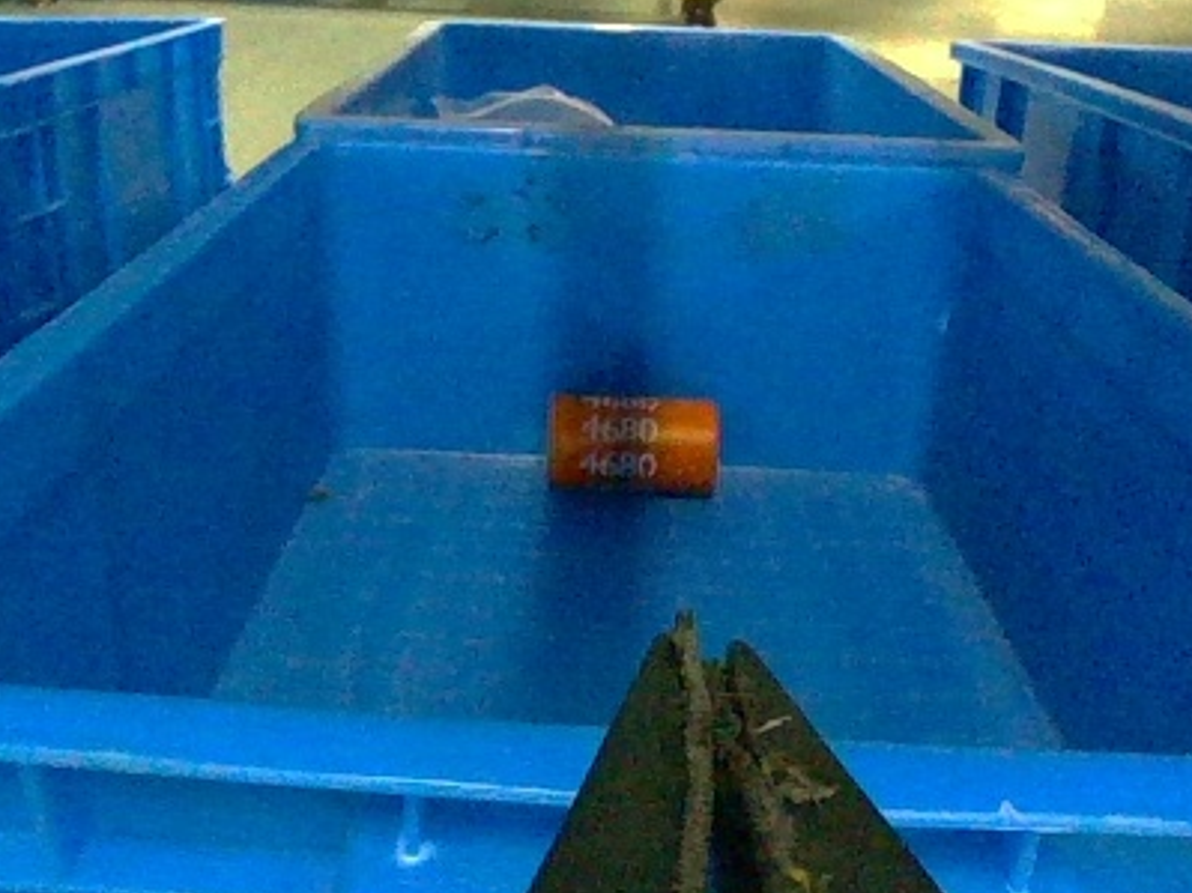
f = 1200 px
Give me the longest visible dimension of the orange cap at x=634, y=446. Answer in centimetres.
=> 7.6 cm or so.
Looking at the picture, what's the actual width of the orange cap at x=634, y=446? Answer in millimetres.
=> Looks like 42 mm.
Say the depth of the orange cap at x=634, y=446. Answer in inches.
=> Around 21.5 in.
